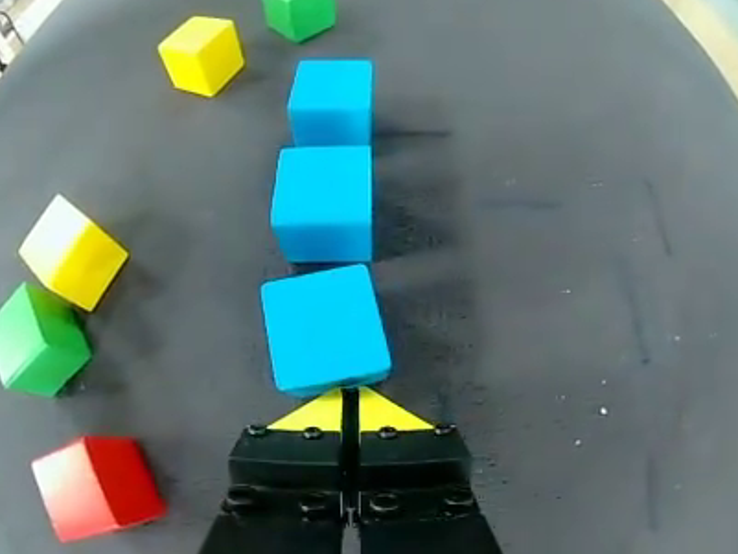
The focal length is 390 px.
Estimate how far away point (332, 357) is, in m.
0.10
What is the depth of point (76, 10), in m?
0.26
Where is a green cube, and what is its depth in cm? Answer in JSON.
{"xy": [299, 0], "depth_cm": 17.3}
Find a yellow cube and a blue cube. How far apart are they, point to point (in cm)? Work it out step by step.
Yellow cube: pixel (69, 253), depth ≈ 10.9 cm
Blue cube: pixel (322, 319), depth ≈ 9.9 cm
Gap in the image plane ≈ 9.6 cm
Depth gap = 10.9 − 9.9 = 1.0 cm
Total distance = √(gap in the image plane² + depth gap²) = √(9.6² + 1.0²) = 9.7 cm
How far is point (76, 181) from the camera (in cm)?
16.0
